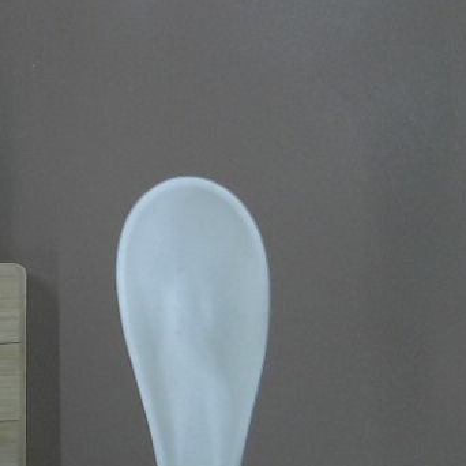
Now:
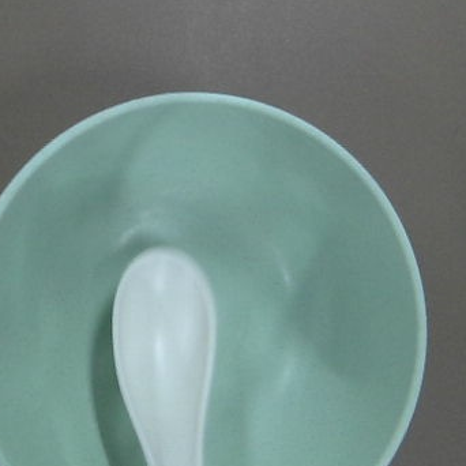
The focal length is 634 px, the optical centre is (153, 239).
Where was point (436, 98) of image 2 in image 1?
out of view
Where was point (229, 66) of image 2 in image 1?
out of view
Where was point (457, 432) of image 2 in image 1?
out of view
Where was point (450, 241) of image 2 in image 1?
out of view
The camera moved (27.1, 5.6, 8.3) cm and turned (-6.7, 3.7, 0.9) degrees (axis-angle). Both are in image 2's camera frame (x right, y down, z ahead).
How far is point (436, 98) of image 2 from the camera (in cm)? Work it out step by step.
In image 1: out of view, so can't triangulate
Depth by eye: about 25.7 cm
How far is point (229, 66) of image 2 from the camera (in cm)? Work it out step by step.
In image 1: out of view, so can't triangulate
Depth by eye: about 24.5 cm
